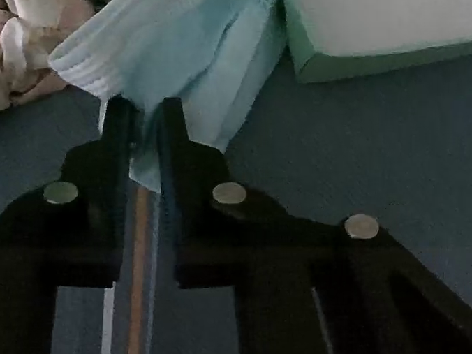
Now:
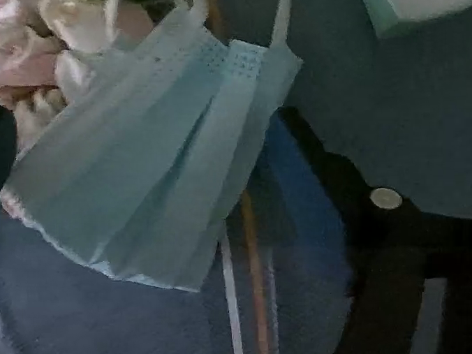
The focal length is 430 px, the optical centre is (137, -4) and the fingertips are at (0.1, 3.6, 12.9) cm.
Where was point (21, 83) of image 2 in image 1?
out of view
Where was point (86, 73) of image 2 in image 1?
[28, 39]
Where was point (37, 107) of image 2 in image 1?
out of view
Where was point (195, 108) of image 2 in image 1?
[113, 89]
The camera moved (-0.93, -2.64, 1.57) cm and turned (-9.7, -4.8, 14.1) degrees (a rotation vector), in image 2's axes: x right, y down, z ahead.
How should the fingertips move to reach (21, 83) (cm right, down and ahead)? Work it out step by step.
Match in image 1: out of view, so can't triangulate
Depth by eye ≈ 15.0 cm
Right of the camera ≈ -4.2 cm
Down from the camera ≈ 3.1 cm
From the fingertips = (right, down, depth) - fingertips = (-4.2, 3.1, 15.0) - (0.1, 3.6, 12.9) = (-4.3, -0.5, 2.1) cm
Is that point where the fingertips would close? no
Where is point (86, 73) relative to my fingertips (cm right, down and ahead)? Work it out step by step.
Match in image 1: (28, 39)
Lens distortion: small
Without the rotation = (28, 39) rotated by (9.7, 4.8, -14.1) degrees = (71, -13)
Disparity in y = -13 - 73 = -86 px
Pixels from centre = -13 - (-4) = -9 px
Depth = (focal length * move down - pixels from centre * move ahead) / disparity = (430 * (-2.64) - (-9) * 1.57) / (-86) = (-1135.2 - (-14.13)) / (-86) = -1121.07 / (-86) = 13.0 cm
Right of the camera = (x - centre x) * depth / focal length = (86 - 137) * 13.0 / 430 = -1.5 cm
Down from the camera = (y - centre y) * depth / focal length = (73 - (-4)) * 13.0 / 430 = 2.3 cm
From the fingertips = (right, down, depth) - fingertips = (-1.5, 2.3, 13.0) - (0.1, 3.6, 12.9) = (-1.6, -1.3, 0.1) cm
Is that point where the fingertips would close? maybe
